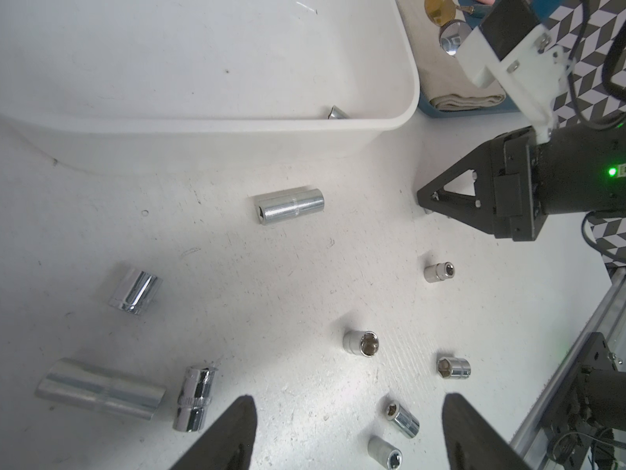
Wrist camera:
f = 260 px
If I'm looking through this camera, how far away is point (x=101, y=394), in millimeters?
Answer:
Around 126 millimeters
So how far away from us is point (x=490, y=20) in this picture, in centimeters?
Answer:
Around 17.1 centimeters
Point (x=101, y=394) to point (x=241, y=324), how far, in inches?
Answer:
Around 2.8 inches
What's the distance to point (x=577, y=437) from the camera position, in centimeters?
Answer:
Around 25.8 centimeters
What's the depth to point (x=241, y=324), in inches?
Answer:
Around 6.7 inches
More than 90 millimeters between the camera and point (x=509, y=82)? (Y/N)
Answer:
Y
